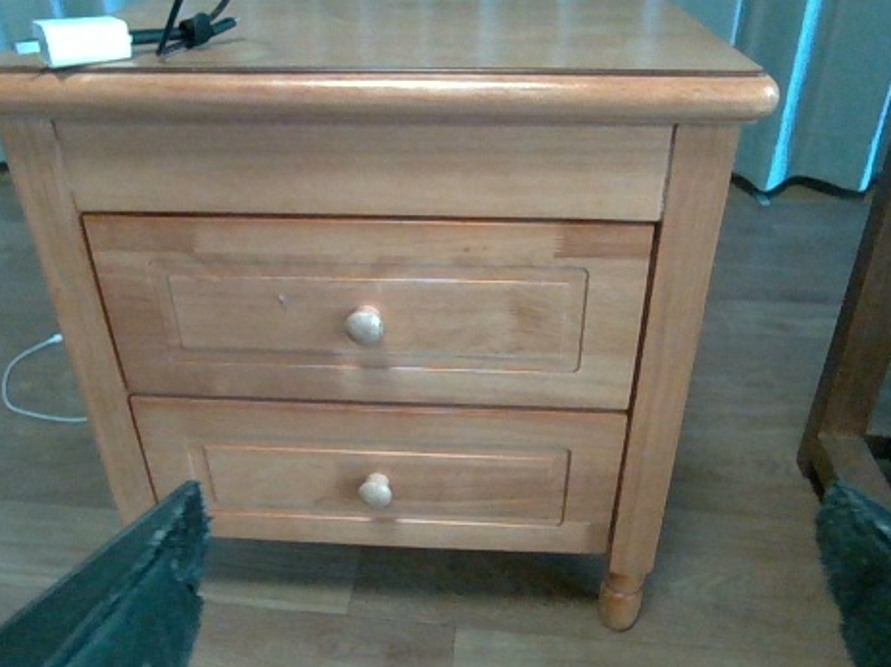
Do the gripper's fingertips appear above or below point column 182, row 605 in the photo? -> above
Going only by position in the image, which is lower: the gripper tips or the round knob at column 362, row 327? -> the gripper tips
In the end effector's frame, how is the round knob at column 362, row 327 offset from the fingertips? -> left by 5.7cm; down by 18.8cm; forward by 37.1cm
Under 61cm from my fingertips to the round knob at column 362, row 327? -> yes
